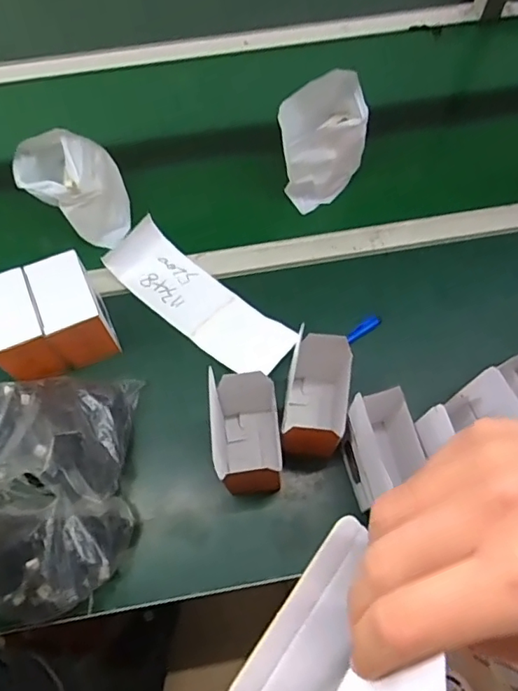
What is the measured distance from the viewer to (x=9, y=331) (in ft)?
1.949

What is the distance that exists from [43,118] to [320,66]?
0.555 meters

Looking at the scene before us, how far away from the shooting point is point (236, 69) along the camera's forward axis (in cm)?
102.9

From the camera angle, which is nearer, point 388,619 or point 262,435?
point 388,619

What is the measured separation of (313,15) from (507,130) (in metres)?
0.509

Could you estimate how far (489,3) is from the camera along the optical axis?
3.047ft

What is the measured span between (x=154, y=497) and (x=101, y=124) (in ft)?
2.648

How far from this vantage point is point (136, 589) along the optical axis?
1.978 ft

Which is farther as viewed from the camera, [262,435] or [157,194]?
[157,194]

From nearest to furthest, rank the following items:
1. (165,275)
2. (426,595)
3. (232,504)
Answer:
1. (426,595)
2. (232,504)
3. (165,275)

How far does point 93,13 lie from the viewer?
108.7 cm

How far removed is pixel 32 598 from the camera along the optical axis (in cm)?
55.2

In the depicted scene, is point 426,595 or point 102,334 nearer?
point 426,595

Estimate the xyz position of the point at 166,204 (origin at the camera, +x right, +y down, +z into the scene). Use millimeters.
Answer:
(-211, -321, 1213)

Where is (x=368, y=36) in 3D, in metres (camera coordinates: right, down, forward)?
(0.196, -0.553, 0.954)

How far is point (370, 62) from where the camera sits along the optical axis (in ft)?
3.214

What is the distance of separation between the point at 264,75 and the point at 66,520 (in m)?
0.872

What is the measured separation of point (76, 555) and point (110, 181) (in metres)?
0.474

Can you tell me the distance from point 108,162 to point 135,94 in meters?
0.427

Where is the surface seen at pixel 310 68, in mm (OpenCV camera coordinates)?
(97, -522, 1006)

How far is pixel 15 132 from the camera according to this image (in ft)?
3.551

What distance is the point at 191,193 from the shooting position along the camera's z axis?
120.8 cm

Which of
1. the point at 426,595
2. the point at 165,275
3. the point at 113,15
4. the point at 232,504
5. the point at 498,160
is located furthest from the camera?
the point at 113,15
